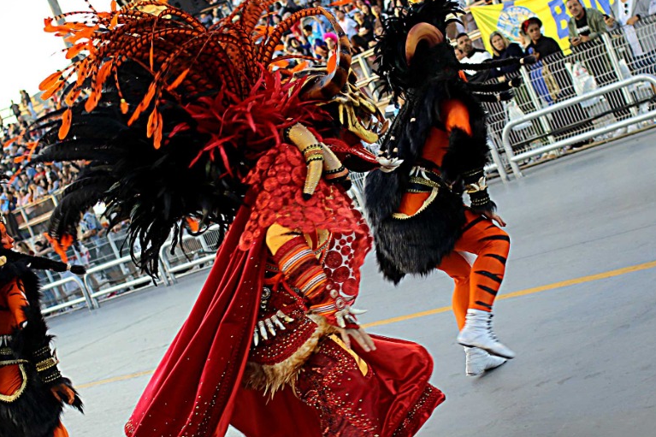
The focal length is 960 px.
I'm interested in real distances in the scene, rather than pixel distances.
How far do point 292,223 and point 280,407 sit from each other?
0.86 m

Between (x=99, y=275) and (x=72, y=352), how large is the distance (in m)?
6.21

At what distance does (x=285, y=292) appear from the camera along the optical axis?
3.73 m

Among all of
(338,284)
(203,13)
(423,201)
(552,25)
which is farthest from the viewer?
(552,25)

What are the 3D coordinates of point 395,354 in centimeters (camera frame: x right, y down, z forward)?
(28, 55, 389)

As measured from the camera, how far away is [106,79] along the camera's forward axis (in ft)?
12.6

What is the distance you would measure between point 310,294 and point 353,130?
30.2 inches

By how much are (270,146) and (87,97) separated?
759 mm

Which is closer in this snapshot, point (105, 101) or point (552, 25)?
point (105, 101)

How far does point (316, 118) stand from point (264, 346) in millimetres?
949

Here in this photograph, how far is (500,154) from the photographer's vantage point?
14.0 m

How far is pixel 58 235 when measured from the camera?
4.09 m

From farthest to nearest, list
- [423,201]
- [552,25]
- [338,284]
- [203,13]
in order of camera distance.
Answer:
1. [552,25]
2. [423,201]
3. [203,13]
4. [338,284]

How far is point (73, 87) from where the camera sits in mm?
3845

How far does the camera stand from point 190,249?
1682cm

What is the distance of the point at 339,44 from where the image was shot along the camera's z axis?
392cm

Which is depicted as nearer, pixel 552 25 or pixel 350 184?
pixel 350 184

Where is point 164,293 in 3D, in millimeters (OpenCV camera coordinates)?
(-2773, 1278, 16246)

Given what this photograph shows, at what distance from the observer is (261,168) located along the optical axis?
3.71 meters

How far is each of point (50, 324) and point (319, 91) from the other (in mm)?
15977

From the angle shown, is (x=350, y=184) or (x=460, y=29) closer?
(x=350, y=184)

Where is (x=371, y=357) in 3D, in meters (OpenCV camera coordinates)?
(0.17, 0.55, 3.80)

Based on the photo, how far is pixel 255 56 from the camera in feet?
13.2
